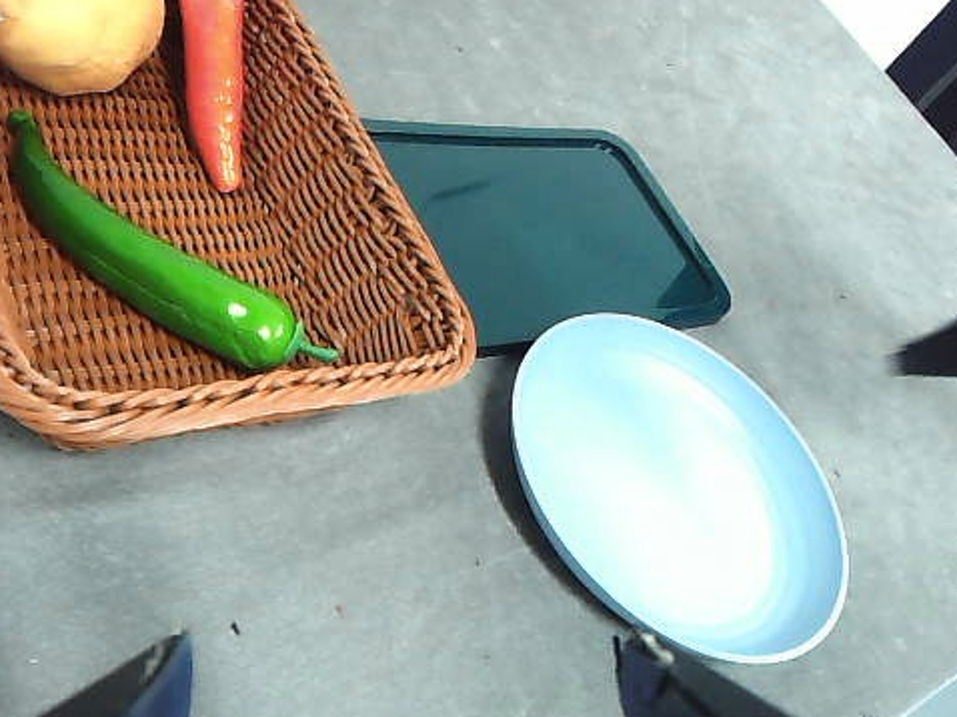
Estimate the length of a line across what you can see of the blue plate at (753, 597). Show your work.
Actual size ≈ 19.4 cm
Opposite edges: (532, 347), (822, 637)
Size in the image = √((822 − 532)² + (637 − 347)²) = 410 px
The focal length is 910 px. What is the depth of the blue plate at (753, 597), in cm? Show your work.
Distance = focal length × actual size / size in the image = 910 × 19.4 / 410 = 43.1 cm
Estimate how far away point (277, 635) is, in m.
0.34
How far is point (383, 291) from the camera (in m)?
0.40
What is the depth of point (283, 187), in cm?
43.7
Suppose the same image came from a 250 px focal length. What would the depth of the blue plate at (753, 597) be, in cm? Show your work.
Distance = focal length × actual size / size in the image = 250 × 19.4 / 410 = 11.8 cm
